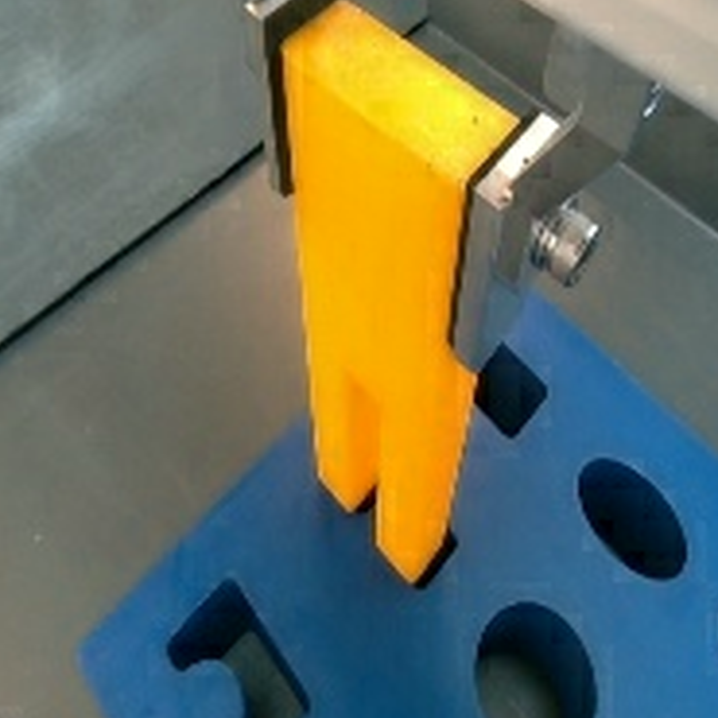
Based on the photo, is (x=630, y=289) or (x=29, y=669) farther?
(x=630, y=289)

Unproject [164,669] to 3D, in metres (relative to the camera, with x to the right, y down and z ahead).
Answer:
(-0.070, 0.084, 0.215)

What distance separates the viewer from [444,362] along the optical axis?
0.455ft

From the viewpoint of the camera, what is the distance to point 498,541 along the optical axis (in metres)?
0.23

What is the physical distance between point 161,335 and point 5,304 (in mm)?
88

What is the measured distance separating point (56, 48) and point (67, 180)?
58 millimetres

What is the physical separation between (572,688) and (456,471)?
0.10 m

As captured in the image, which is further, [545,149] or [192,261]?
[192,261]

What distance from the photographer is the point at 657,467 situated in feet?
0.81

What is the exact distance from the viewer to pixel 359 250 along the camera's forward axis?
0.14 m

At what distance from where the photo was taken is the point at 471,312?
11.7cm

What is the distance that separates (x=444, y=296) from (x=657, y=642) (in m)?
0.15

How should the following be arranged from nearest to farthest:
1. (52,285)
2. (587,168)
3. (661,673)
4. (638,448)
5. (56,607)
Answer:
(587,168) < (661,673) < (638,448) < (56,607) < (52,285)

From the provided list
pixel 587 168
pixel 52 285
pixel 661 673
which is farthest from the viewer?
pixel 52 285

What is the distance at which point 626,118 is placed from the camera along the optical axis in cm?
8.9

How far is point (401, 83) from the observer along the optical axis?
0.386 feet

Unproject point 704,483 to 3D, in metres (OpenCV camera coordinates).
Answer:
(0.139, 0.038, 0.243)

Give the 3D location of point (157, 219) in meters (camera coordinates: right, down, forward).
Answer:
(-0.126, -0.066, 0.378)

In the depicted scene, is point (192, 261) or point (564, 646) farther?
point (192, 261)

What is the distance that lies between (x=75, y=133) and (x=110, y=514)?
17.5 cm

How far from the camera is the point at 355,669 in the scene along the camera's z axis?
8.44 inches

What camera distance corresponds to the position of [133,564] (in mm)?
284

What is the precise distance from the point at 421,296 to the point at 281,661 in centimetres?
14.3
